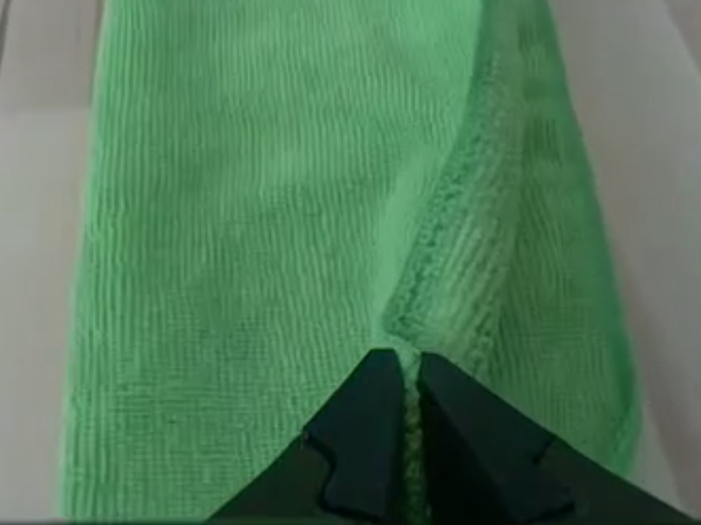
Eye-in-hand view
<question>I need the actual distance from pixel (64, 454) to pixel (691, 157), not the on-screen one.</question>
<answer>179 mm</answer>
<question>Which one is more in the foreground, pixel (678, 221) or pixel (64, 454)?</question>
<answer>Pixel (64, 454)</answer>
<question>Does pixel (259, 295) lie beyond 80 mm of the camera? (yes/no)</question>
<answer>Yes</answer>
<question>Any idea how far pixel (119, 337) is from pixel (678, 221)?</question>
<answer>146 mm</answer>
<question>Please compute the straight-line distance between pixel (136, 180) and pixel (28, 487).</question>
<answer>82 mm</answer>
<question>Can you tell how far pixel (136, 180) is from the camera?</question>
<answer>185 mm</answer>
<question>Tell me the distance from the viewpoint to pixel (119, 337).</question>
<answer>166 mm</answer>
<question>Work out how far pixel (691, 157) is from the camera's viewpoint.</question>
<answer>190 mm</answer>
